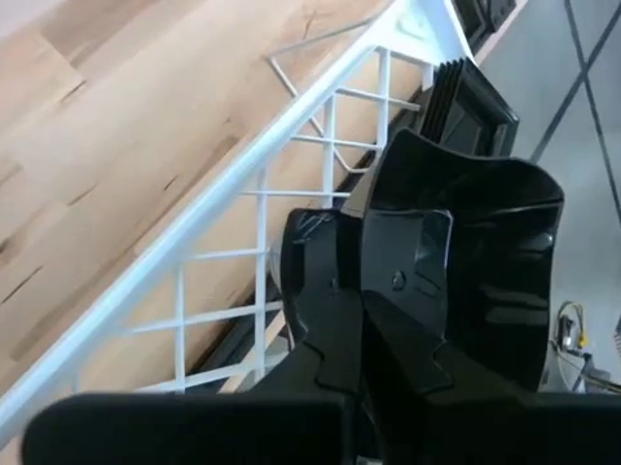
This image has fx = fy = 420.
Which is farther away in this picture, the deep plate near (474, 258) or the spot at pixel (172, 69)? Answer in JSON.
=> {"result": "spot at pixel (172, 69)"}
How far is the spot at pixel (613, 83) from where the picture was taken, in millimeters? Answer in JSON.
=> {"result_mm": 3008}
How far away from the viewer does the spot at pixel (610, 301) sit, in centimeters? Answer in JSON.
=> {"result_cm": 342.6}
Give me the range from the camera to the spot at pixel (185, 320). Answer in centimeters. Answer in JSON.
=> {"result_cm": 16.3}
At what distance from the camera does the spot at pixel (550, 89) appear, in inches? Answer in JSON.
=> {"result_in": 96.3}
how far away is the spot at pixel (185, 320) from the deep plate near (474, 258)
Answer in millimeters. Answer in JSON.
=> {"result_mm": 112}
